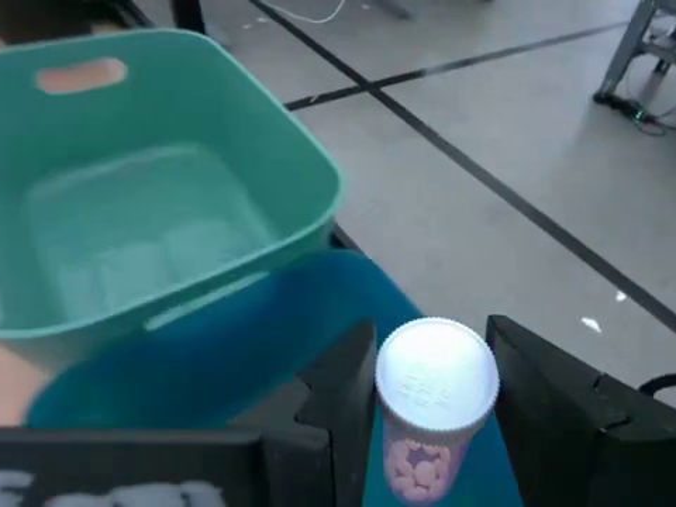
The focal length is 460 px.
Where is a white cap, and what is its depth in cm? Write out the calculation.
Pixel: (437, 373)
Edges: (437, 318), (437, 444)
Span in the image = 444 − 318 = 126 px
Real span ≈ 2.6 cm
Depth = focal length × real span ÷ span in the image = 460 × 2.6 ÷ 126 = 9.5 cm
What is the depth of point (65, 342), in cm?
14.0
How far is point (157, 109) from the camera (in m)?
0.30
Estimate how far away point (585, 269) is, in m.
1.47
